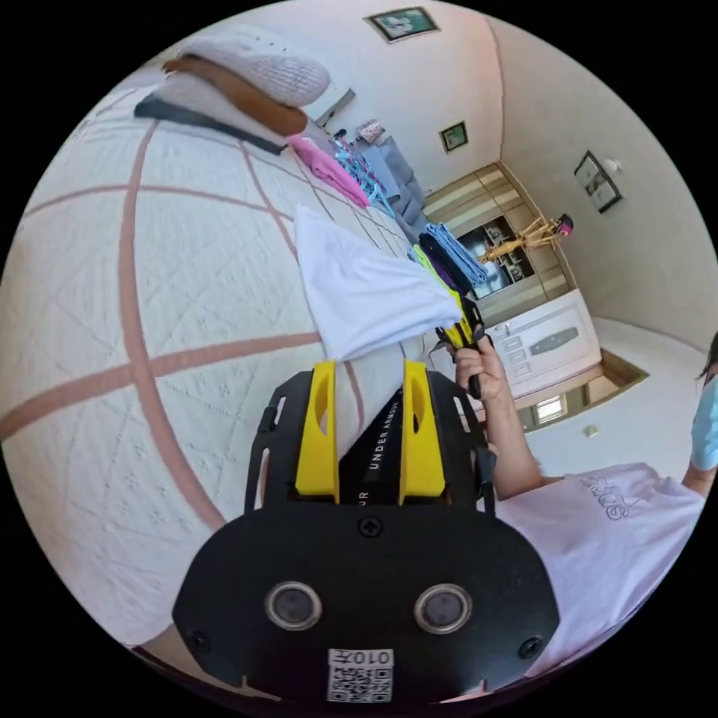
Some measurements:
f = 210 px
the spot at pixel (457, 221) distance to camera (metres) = 3.089
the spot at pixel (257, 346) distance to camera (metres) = 0.149
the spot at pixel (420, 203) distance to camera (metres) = 2.831
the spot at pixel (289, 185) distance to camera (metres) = 0.290
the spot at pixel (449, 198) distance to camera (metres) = 2.995
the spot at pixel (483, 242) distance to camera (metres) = 3.053
